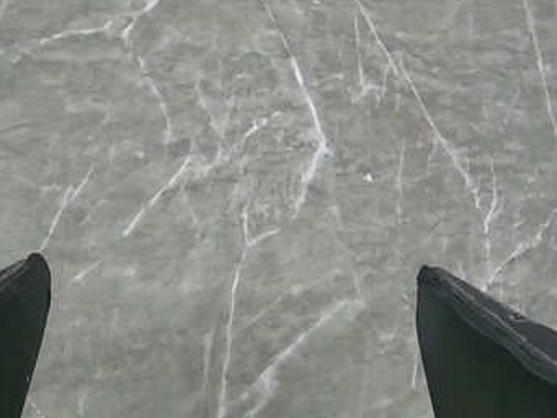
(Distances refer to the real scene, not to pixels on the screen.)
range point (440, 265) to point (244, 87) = 20.6 cm.
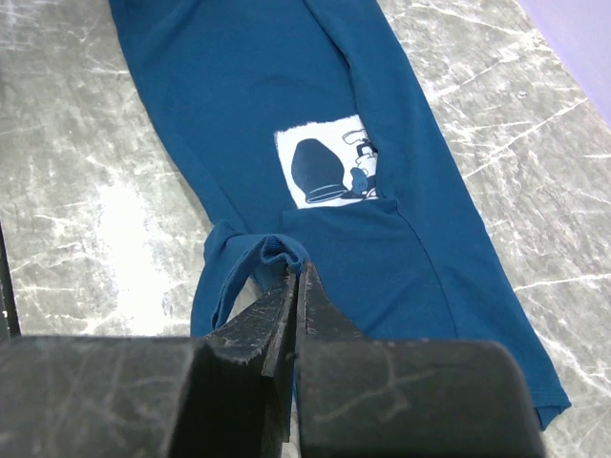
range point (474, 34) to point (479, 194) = 24.2 cm.
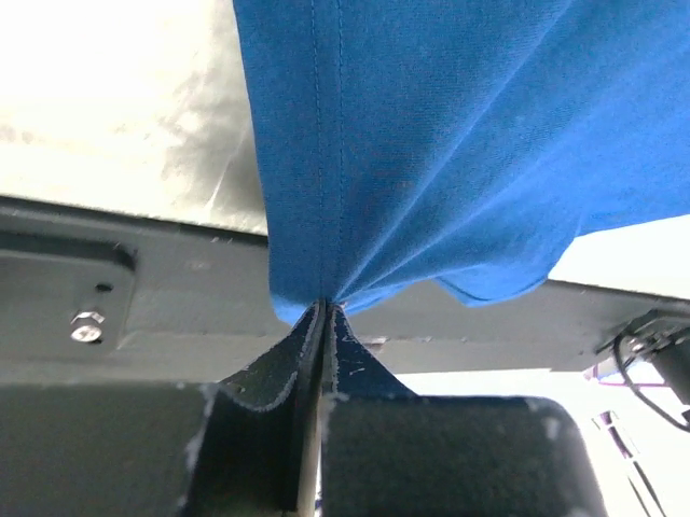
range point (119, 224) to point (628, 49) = 19.2 cm.
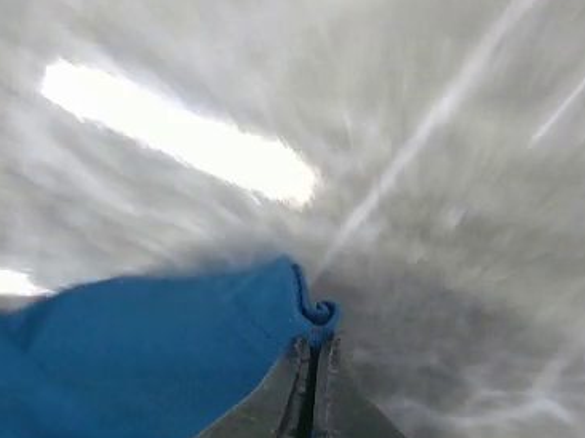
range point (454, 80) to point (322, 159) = 7.2 cm.
